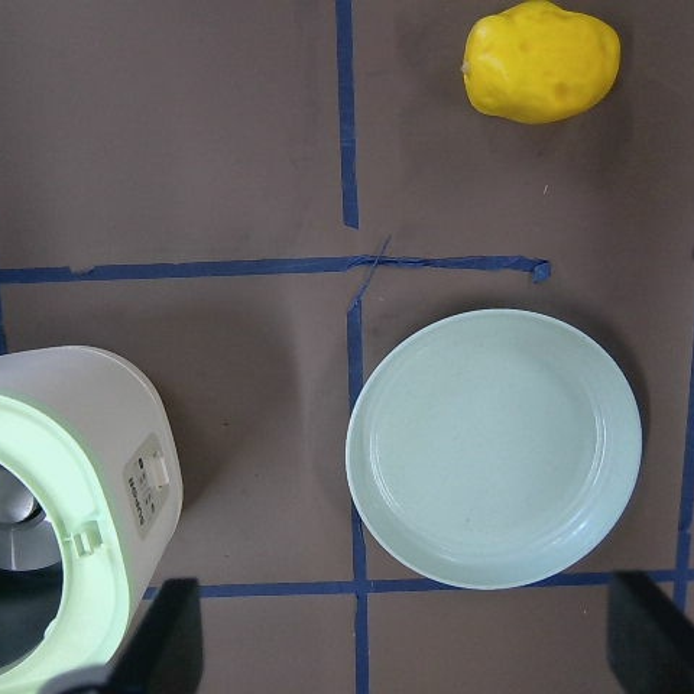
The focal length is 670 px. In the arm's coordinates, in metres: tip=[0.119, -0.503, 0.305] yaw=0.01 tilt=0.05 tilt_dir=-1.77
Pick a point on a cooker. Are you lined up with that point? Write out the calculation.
Cooker: pixel (101, 434)
Spot straight below the gripper: (374, 376)
Offset right in the picture ≈ -0.139 m
Offset up in the picture ≈ -0.008 m
Picture right, in the arm's axes = (cos(yaw), sin(yaw)) = (cos(0.01), sin(0.01)) = (1.000, 0.010)
Picture up, in the arm's axes = (-sin(yaw), cos(yaw)) = (-0.010, 1.000)
Move = offset right · picture right + offset up · picture up = -0.139 · (1.000, 0.010) + (-0.008) · (-0.010, 1.000) = (-0.139, -0.009) m
Goal = tip + move = (0.119, -0.503) + (-0.139, -0.009) = (-0.020, -0.512) m
Length of the move = √((-0.139)² + (-0.009)²) = 0.139 m
Lined up (within 0.02 m)? 0.139 ≥ 0.02, so no
